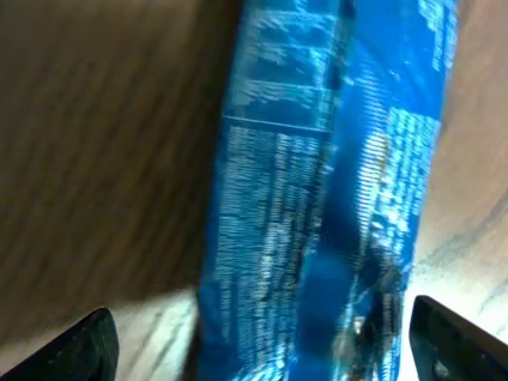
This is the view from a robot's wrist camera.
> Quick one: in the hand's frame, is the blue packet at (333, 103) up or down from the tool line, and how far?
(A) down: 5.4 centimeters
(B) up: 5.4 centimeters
(B) up: 5.4 centimeters
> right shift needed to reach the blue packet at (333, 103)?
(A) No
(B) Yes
(B) Yes
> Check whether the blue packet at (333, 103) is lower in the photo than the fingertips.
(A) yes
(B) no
(B) no
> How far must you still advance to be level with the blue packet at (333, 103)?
1.4 centimeters
